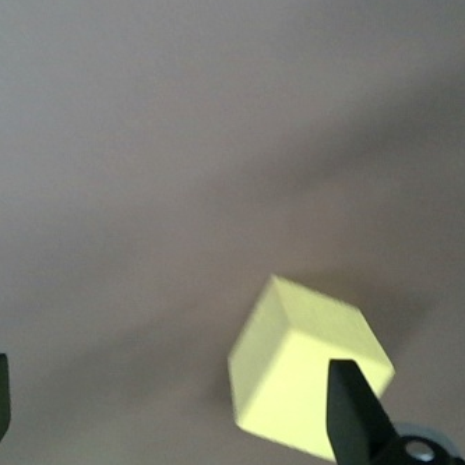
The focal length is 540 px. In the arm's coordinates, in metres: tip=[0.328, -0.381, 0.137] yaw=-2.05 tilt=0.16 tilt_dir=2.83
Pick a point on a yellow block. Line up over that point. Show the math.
Yellow block: pixel (310, 369)
Spot straight below the gripper: (176, 227)
Offset right in the picture ≈ 0.064 m
Offset up in the picture ≈ -0.054 m
Picture right, in the arm's axes = (cos(yaw), sin(yaw)) = (cos(-2.05), sin(-2.05)) = (-0.461, -0.887)
Picture up, in the arm's axes = (-sin(yaw), cos(yaw)) = (0.887, -0.461)
Move = offset right × picture right + offset up × picture up = 0.064 × (-0.461, -0.887) + (-0.054) × (0.887, -0.461) = (-0.077, -0.032) m
Target = tip + move = (0.328, -0.381) + (-0.077, -0.032) = (0.251, -0.413) m
Distance to move = √((-0.077)² + (-0.032)²) = 0.083 m
Lined up already (within 0.02 m)? 0.083 ≥ 0.02, so no
